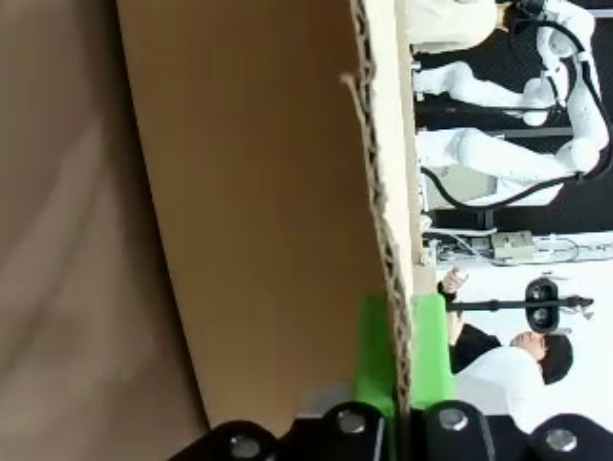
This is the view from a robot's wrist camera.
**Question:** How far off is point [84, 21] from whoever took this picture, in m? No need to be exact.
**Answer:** about 0.21 metres

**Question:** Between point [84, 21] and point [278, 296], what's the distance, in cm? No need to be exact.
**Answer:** about 11 centimetres

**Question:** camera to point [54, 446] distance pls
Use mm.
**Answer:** about 190 millimetres

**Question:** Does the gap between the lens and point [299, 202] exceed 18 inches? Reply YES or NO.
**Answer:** NO

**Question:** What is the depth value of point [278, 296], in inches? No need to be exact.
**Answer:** about 9 inches

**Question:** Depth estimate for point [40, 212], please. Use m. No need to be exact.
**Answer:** about 0.19 metres

